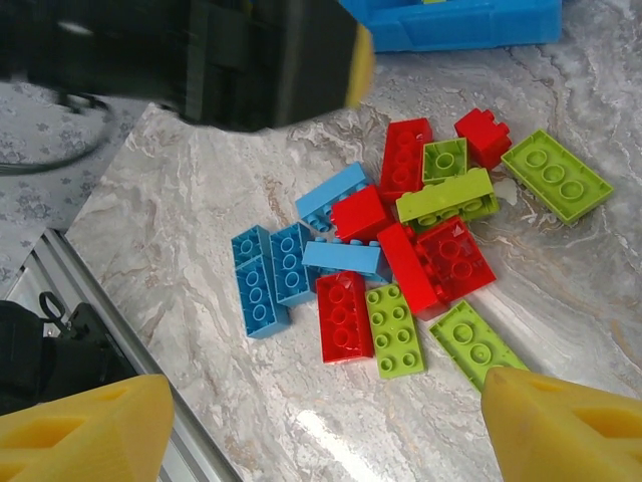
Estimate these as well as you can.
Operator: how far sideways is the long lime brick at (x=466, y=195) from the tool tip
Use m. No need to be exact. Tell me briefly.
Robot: 0.10 metres right, more or less.
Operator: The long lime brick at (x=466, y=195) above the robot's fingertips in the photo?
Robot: Yes.
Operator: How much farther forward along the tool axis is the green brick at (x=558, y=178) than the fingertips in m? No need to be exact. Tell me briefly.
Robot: 0.18 metres more.
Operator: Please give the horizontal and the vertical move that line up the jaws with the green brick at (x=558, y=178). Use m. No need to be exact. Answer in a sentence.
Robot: Move the gripper 0.15 metres right and 0.00 metres up.
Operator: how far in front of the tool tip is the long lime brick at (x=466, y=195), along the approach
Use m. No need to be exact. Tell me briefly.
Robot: Estimated 0.18 metres.
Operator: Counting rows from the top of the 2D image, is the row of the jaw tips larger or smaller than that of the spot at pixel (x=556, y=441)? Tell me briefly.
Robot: The row number is smaller for the jaw tips.
